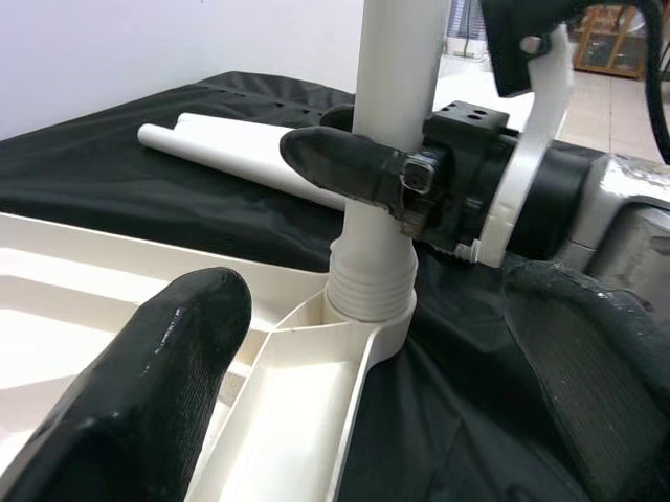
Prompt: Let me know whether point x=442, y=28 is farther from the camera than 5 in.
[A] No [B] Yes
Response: B

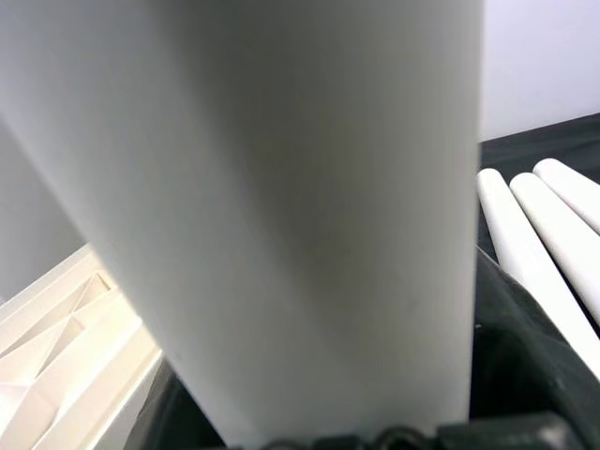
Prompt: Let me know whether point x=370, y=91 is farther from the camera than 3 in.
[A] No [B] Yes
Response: A

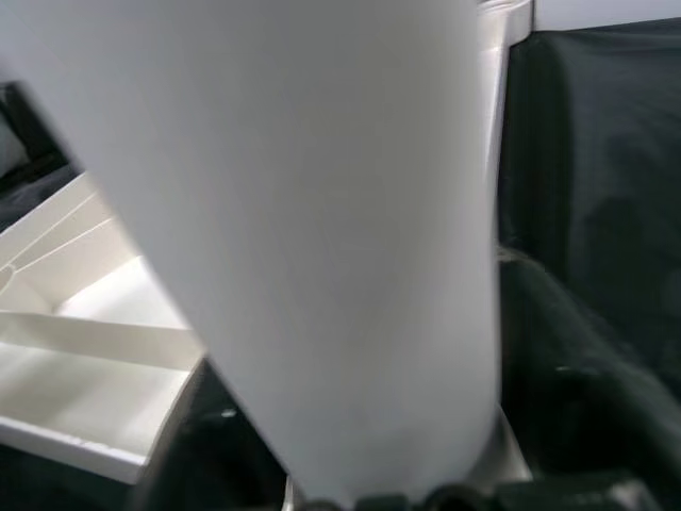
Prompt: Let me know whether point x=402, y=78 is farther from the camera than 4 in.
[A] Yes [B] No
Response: B

